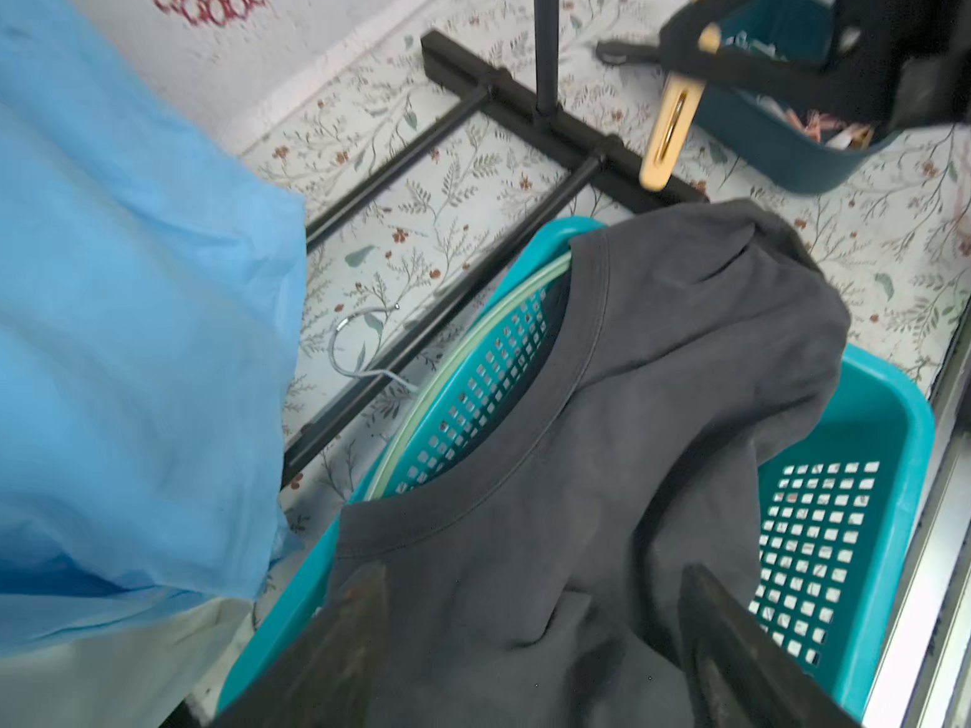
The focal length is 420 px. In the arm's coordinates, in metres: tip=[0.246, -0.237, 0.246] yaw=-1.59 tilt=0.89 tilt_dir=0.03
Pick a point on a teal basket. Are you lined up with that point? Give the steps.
Teal basket: at (867, 445)
Where the gripper would land, going straight down: (556, 567)
Gap right in the picture ≈ 0.190 m
Gap up in the picture ≈ 0.062 m
Picture right, in the arm's axes = (cos(yaw), sin(yaw)) = (cos(-1.59), sin(-1.59)) = (-0.019, -1.000)
Picture up, in the arm's axes = (-sin(yaw), cos(yaw)) = (1.000, -0.019)
Move = gap right × picture right + gap up × picture up = 0.190 × (-0.019, -1.000) + 0.062 × (1.000, -0.019) = (0.058, -0.191) m
New position = tip + move = (0.246, -0.237) + (0.058, -0.191) = (0.304, -0.428) m
Length of the move = √(0.058² + (-0.191)²) = 0.200 m
Lined up (within 0.02 m)? 0.200 ≥ 0.02, so no
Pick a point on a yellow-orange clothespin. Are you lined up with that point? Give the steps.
Yellow-orange clothespin: at (685, 90)
Where the gripper would land, going straight down: (556, 567)
Gap right in the picture ≈ 0.056 m
Gap up in the picture ≈ 0.163 m
Picture right, in the arm's axes = (cos(yaw), sin(yaw)) = (cos(-1.59), sin(-1.59)) = (-0.019, -1.000)
Picture up, in the arm's axes = (-sin(yaw), cos(yaw)) = (1.000, -0.019)
Move = gap right × picture right + gap up × picture up = 0.056 × (-0.019, -1.000) + 0.163 × (1.000, -0.019) = (0.162, -0.059) m
New position = tip + move = (0.246, -0.237) + (0.162, -0.059) = (0.408, -0.296) m
Length of the move = √(0.162² + (-0.059)²) = 0.172 m
Lined up (within 0.02 m)? 0.172 ≥ 0.02, so no
